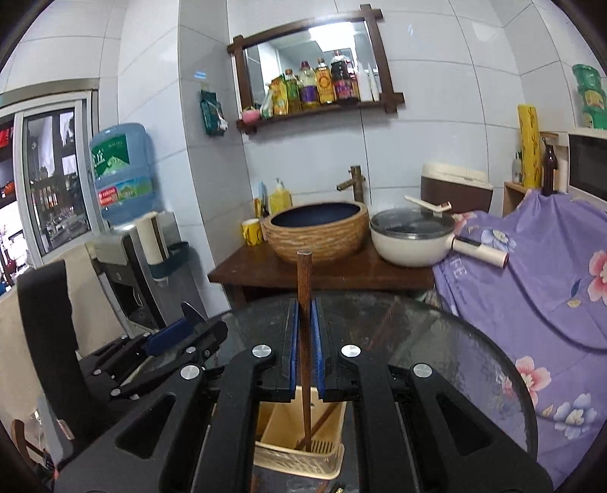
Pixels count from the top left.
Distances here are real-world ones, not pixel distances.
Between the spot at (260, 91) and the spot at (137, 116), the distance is sixty-two centimetres.
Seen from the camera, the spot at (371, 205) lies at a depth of one hundred four centimetres.
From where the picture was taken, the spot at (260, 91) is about ninety-seven centimetres away.
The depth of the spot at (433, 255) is sixty centimetres.
